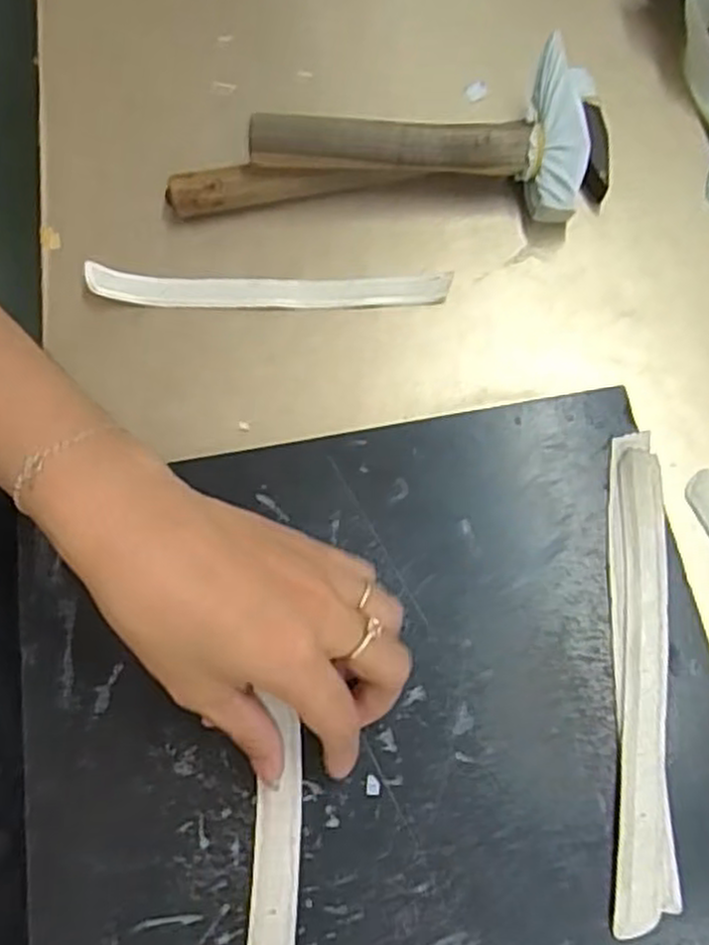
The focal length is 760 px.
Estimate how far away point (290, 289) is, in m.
0.420
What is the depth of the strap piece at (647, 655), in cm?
33.0
